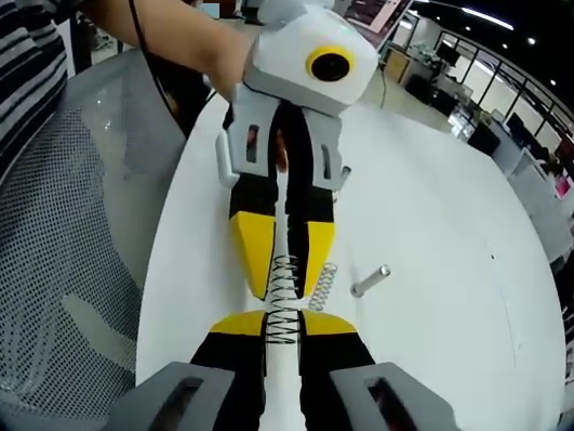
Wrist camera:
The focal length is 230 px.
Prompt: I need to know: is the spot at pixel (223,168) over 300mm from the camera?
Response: no

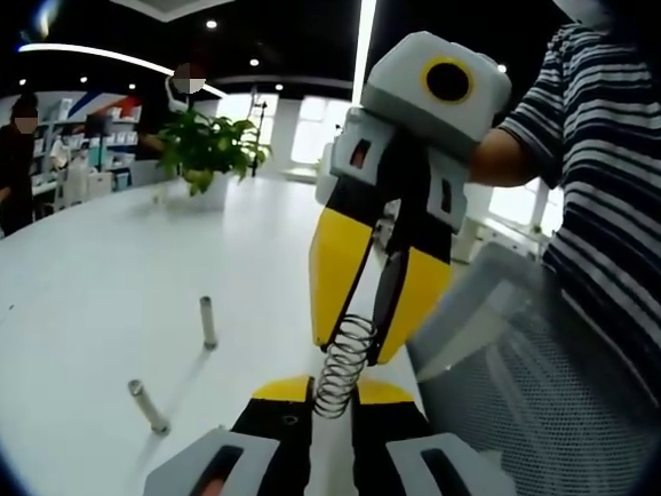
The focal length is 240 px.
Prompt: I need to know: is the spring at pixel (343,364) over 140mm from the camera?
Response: no

